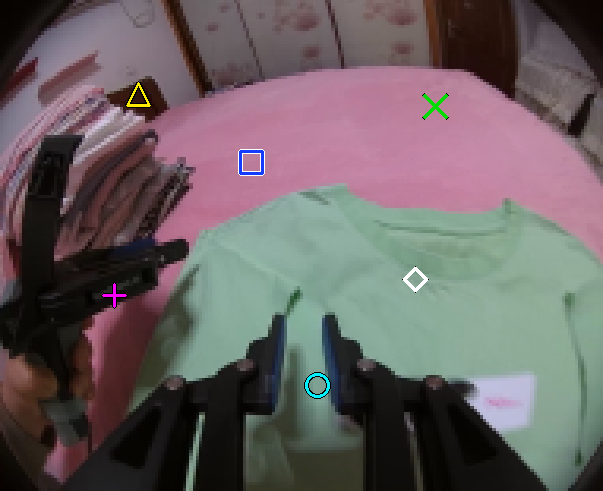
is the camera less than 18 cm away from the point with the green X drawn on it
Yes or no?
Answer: no
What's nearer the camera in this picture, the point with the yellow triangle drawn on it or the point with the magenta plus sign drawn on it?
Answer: the point with the magenta plus sign drawn on it
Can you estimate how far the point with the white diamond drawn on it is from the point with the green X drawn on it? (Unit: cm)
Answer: roughly 43.7 cm
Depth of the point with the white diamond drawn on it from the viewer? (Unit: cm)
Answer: roughly 15.0 cm
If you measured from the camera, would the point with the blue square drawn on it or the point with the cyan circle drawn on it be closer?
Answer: the point with the cyan circle drawn on it
